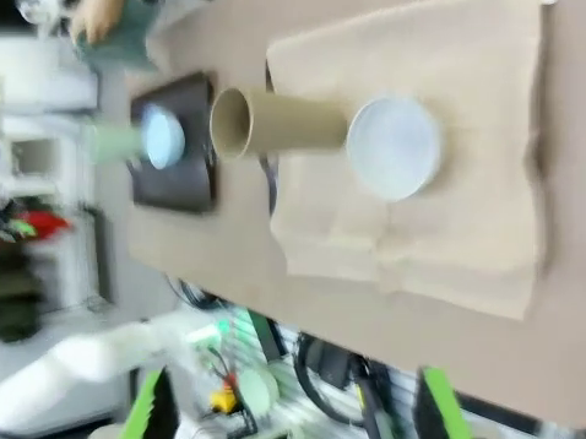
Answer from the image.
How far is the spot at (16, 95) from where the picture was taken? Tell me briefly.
The estimated depth of the spot at (16, 95) from the camera is 356.8 cm.
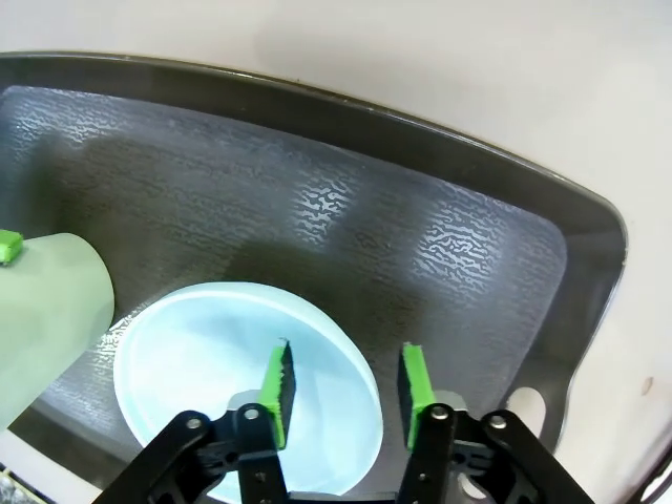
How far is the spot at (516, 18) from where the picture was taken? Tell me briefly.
The estimated depth of the spot at (516, 18) from the camera is 13.8 cm.
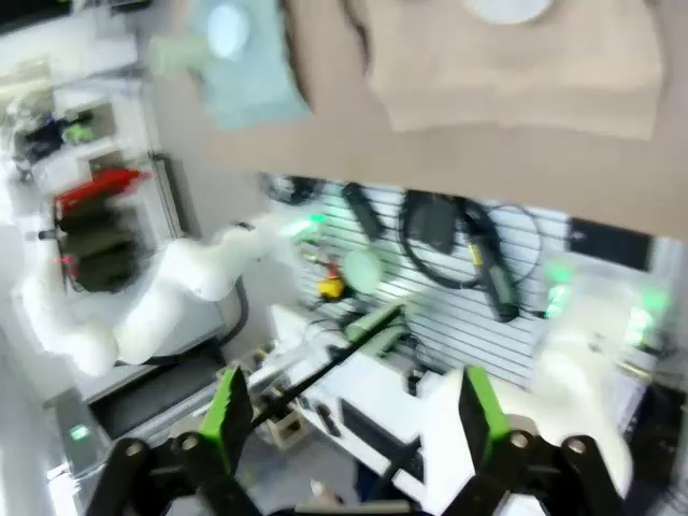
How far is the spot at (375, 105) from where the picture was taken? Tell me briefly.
The estimated depth of the spot at (375, 105) from the camera is 57.9 cm.
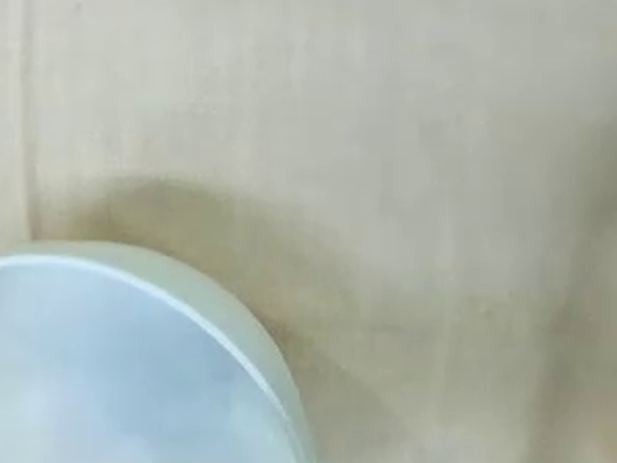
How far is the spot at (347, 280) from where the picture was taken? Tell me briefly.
The estimated depth of the spot at (347, 280) from the camera is 19.7 cm.
